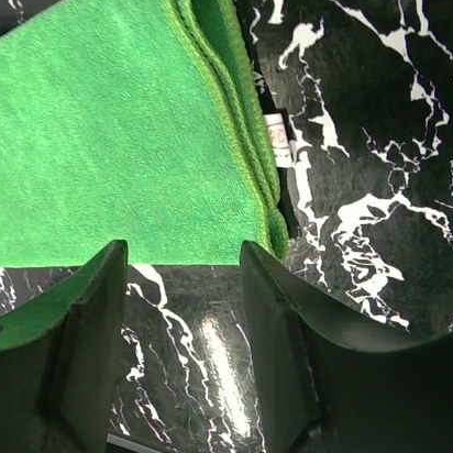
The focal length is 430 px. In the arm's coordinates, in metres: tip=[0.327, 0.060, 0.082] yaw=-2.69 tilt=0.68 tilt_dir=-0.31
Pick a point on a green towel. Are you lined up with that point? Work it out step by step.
Green towel: pixel (107, 122)
Going straight down, the gripper lands at: (249, 190)
Gap right in the image ≈ -0.078 m
Gap up in the image ≈ 0.022 m
Image right, in the arm's axes = (cos(yaw), sin(yaw)) = (cos(-2.69), sin(-2.69)) = (-0.900, -0.436)
Image up, in the arm's axes = (-sin(yaw), cos(yaw)) = (0.436, -0.900)
Move = gap right * image right + gap up * image up = -0.078 * (-0.900, -0.436) + 0.022 * (0.436, -0.900) = (0.080, 0.014) m
Target = tip + move = (0.327, 0.060) + (0.080, 0.014) = (0.407, 0.074) m
Distance to move = sqrt(0.080^2 + 0.014^2) = 0.081 m
Lined up (within 0.02 m)? 0.081 >= 0.02, so no
